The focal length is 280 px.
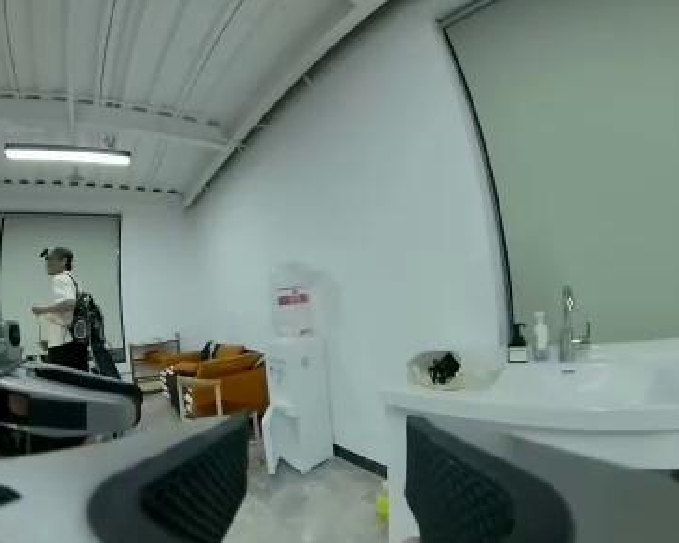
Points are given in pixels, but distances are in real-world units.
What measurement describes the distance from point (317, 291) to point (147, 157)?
286.4cm

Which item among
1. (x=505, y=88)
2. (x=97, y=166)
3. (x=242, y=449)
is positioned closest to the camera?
(x=242, y=449)

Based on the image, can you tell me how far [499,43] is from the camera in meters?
1.10

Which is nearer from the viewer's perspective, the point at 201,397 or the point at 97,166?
the point at 201,397

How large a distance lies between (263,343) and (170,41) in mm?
2548

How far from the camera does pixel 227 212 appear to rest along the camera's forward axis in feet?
10.04

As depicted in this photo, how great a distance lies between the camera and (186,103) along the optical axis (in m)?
2.17

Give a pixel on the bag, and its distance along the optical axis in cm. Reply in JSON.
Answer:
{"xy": [434, 370], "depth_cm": 84.6}

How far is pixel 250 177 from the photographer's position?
2651 mm

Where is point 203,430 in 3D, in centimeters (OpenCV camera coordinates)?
(-4.2, 5.0, 7.5)

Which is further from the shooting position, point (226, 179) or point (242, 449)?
point (226, 179)

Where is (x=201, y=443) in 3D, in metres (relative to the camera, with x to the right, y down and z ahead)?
(-0.039, 0.050, 0.068)

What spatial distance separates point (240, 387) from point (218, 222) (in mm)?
2103

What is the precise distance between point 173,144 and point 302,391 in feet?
9.80

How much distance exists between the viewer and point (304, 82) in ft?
6.62

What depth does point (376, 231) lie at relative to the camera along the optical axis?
1511 mm

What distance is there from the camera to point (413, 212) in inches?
52.89

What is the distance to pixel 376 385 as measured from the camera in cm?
149.9
